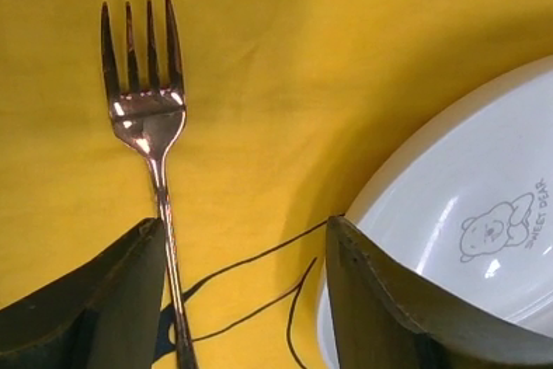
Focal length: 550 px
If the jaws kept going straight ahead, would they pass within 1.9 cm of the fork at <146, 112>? No
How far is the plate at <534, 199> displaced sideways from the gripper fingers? 13.0 cm right.
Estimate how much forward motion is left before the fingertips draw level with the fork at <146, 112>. The fork at <146, 112>: 3.9 cm.
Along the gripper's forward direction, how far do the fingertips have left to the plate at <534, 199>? Around 6.4 cm forward.
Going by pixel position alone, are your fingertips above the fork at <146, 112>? No.
